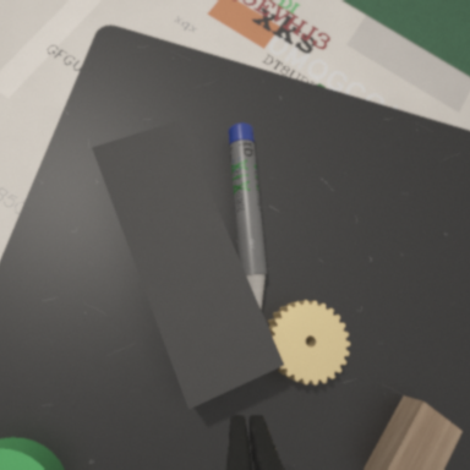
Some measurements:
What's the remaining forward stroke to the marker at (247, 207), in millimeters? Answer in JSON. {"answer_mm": 121}
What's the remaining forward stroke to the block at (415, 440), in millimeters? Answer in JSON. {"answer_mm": 80}
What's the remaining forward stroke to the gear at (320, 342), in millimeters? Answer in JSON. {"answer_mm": 96}
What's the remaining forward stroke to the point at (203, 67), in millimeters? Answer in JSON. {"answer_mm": 173}
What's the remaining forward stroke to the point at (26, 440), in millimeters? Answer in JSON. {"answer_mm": 76}
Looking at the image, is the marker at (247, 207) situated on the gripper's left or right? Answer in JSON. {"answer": "right"}
